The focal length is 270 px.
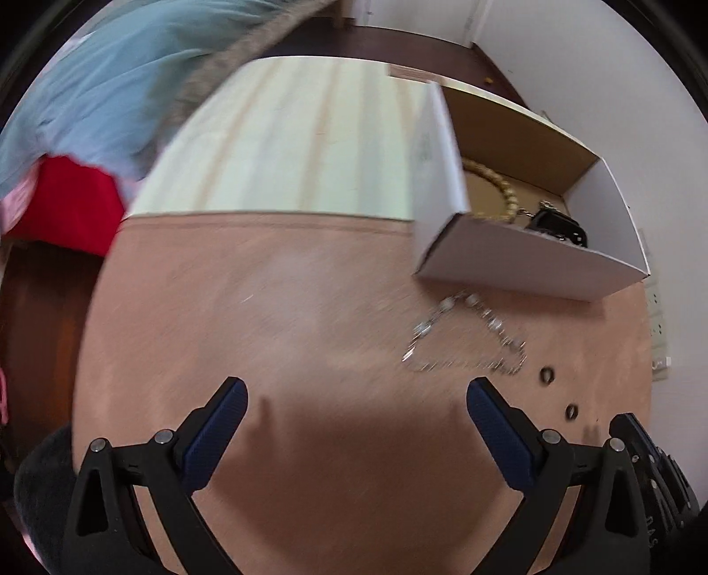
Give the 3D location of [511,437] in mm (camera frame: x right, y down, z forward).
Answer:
(49, 44, 68)

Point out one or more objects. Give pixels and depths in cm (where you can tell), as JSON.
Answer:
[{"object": "striped cloth", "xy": [292, 146], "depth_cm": 18.9}, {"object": "bracelet", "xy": [465, 339]}, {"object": "box", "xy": [522, 261], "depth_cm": 11.9}]

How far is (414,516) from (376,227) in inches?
7.18

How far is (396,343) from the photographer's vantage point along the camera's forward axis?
150 mm

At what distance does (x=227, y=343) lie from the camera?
0.141m

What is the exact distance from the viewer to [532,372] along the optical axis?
15.1 cm

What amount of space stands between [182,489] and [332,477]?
0.328ft

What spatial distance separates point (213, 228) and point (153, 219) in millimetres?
61

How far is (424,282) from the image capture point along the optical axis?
0.533 ft

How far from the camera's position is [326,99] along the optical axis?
0.215 meters

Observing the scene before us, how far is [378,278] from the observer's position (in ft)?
0.527

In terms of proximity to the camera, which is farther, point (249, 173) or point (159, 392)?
point (249, 173)

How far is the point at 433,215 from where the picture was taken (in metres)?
0.128

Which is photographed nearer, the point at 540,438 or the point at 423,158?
the point at 540,438

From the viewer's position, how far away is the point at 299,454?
0.126m

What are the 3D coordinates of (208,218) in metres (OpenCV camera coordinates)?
(-0.103, -0.057, 0.163)

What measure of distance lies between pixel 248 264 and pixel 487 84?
1.794m

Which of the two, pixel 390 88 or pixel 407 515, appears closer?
pixel 407 515
